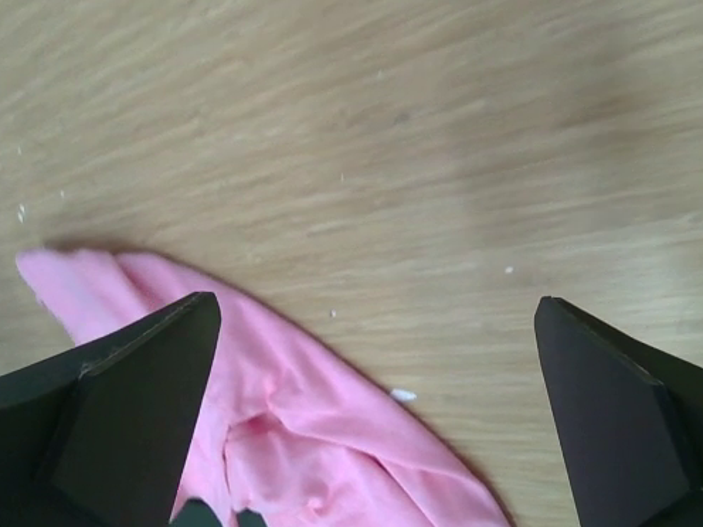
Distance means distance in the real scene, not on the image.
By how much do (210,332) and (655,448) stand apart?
10.4 centimetres

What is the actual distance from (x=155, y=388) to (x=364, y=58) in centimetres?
21.0

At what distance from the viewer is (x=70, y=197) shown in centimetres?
44.6

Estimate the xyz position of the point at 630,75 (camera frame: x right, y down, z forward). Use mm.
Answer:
(112, -75, 212)

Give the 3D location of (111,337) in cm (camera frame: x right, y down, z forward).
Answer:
(-4.5, 1.4, 10.7)

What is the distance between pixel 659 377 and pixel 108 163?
1.321ft

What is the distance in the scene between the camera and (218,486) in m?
0.40

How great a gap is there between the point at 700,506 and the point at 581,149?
0.19 m

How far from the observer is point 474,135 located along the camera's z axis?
0.26 m

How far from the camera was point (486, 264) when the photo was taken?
0.889 ft

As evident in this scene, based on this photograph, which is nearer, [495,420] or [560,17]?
[560,17]

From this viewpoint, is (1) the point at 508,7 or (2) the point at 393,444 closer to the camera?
(1) the point at 508,7

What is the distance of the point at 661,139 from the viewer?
8.39 inches

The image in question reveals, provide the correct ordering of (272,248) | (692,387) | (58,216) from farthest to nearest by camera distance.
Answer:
(58,216) → (272,248) → (692,387)

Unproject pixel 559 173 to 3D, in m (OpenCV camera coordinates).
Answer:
(0.092, -0.040, 0.239)

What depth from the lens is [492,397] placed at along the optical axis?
29.1cm

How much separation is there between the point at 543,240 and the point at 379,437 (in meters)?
0.15

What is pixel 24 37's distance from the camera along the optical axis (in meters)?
0.42

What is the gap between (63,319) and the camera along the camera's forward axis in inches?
18.32

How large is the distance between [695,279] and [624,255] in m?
0.03

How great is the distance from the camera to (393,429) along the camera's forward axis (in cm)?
32.0

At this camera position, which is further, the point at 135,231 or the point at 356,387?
the point at 135,231

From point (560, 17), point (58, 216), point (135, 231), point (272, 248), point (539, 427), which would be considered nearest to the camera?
point (560, 17)
